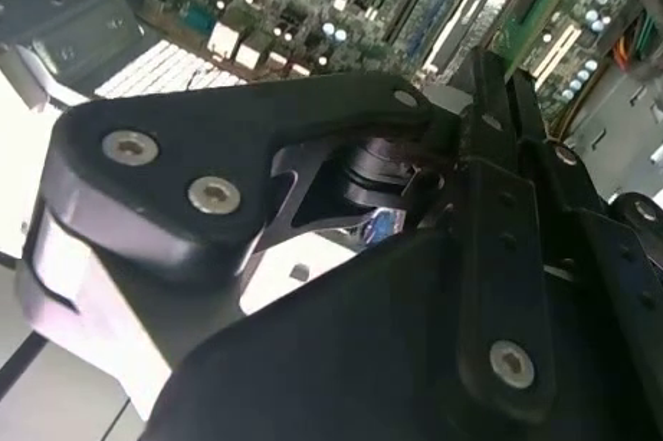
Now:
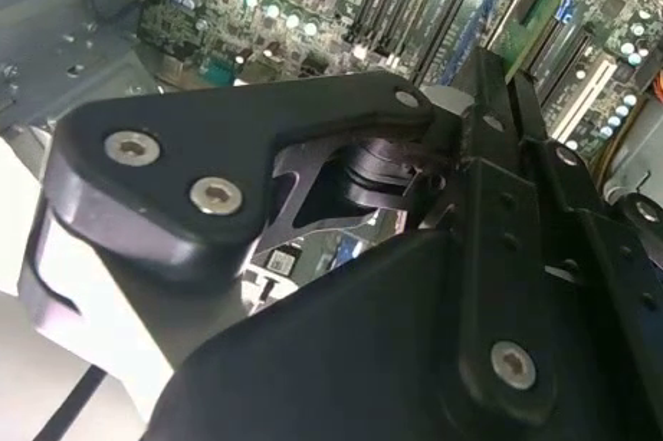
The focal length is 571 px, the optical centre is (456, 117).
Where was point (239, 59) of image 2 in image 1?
[220, 4]
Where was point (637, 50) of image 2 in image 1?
[601, 18]
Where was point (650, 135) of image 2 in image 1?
[608, 97]
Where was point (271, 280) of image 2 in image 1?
hidden
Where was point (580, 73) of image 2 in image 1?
[546, 37]
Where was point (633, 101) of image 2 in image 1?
[594, 66]
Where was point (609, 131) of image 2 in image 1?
[570, 94]
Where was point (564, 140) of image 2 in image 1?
hidden
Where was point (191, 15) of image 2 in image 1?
out of view
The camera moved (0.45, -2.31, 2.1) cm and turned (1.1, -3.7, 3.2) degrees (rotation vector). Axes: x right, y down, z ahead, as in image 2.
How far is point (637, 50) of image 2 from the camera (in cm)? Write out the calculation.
Match in image 1: (601, 18)
Lens distortion: small
Without the rotation = (601, 18) rotated by (-1.1, 3.7, -3.2) degrees = (635, 18)
Parallax in y = 18 - 50 = -32 px
Pixels from centre = 18 - 117 = -99 px
Depth = (focal length * move down - pixels from centre * move ahead) / parallax = (571 * (-2.31) - (-99) * 2.1) / (-32) = (-1319.01 - (-207.9)) / (-32) = -1111.11 / (-32) = 34.7 cm
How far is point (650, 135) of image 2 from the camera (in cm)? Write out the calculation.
Match in image 1: (608, 97)
Lens distortion: small
Without the rotation = (608, 97) rotated by (-1.1, 3.7, -3.2) degrees = (647, 98)
Parallax in y = 98 - 135 = -37 px
Pixels from centre = 98 - 117 = -19 px
Depth = (focal length * move down - pixels from centre * move ahead) / parallax = (571 * (-2.31) - (-19) * 2.1) / (-37) = (-1319.01 - (-39.9)) / (-37) = -1279.11 / (-37) = 34.6 cm
